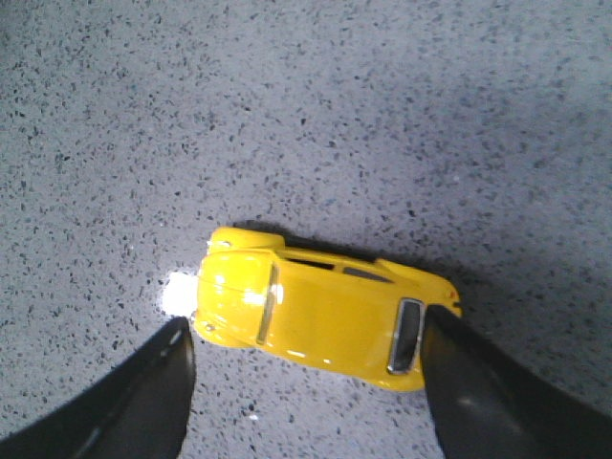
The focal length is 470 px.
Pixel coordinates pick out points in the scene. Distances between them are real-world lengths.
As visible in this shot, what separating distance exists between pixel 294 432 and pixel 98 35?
0.660 ft

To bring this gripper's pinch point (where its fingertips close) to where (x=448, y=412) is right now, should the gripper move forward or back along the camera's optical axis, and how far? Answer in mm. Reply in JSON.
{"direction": "back", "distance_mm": 18}

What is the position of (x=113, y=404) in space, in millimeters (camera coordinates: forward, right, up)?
(76, -30, -30)

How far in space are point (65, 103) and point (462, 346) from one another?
21.2 cm

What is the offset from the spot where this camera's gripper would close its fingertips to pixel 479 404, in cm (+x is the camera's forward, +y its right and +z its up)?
(-3.5, 2.7, 0.0)

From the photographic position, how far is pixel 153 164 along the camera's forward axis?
0.710 feet

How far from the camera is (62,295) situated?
0.22 m

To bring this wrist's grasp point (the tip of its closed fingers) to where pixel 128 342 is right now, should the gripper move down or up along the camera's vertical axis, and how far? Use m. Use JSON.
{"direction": "down", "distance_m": 0.024}

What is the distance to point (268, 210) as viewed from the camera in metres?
0.21

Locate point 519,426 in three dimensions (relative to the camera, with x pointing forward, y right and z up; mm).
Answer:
(67, 30, -29)

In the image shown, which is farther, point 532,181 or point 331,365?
point 532,181

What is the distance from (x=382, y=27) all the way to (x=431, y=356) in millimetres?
148

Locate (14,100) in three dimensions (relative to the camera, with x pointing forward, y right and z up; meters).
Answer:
(0.231, -0.140, 0.057)

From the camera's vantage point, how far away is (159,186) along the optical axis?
21.5 cm

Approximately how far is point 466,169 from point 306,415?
12.1 centimetres

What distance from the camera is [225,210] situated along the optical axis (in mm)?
209

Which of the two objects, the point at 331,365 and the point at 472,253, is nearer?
the point at 331,365

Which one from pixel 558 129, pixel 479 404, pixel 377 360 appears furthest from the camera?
pixel 558 129

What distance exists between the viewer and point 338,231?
0.20 metres

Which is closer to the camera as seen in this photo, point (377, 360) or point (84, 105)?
point (377, 360)

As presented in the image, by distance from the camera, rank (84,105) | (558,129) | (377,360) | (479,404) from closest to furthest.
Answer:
(479,404) < (377,360) < (558,129) < (84,105)

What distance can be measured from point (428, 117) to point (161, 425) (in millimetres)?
156

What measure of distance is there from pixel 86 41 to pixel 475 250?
0.20 meters

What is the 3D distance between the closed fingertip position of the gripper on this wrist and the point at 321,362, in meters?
0.06

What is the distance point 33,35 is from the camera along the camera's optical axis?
23.2 cm

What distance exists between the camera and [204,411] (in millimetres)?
205

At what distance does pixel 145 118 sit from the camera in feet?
0.72
